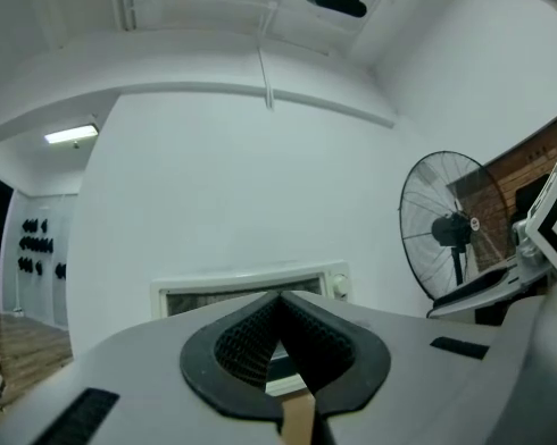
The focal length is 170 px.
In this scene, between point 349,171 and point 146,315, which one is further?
point 349,171

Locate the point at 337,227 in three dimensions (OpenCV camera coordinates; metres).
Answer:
(0.309, 0.029, 0.884)

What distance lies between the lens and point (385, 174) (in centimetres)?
113.5

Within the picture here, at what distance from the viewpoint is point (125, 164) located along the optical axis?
0.642m

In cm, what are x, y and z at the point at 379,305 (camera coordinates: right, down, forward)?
(55.5, 47.2, 84.0)

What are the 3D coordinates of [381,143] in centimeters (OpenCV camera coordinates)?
(87.4, -65.2, 123.4)

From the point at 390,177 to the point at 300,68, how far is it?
1201mm

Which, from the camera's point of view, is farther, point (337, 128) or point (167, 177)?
point (337, 128)

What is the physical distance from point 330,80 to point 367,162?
35.15 inches

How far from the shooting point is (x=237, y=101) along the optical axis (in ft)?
3.020

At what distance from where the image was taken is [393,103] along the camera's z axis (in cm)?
145.7

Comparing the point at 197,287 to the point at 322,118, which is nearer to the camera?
the point at 197,287

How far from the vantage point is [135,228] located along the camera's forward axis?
23.80 inches

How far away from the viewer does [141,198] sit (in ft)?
2.094

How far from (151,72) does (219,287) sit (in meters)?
1.454

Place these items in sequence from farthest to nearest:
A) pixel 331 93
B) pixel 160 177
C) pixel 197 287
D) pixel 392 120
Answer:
pixel 392 120 → pixel 331 93 → pixel 160 177 → pixel 197 287

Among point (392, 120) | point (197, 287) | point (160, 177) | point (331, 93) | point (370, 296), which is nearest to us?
point (197, 287)

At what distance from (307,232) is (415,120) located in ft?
5.556

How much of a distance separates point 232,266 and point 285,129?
83.3 centimetres

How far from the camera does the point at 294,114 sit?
1027 millimetres

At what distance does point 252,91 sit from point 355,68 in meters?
1.552

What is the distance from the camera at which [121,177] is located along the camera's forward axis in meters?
0.623

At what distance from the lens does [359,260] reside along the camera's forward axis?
876mm
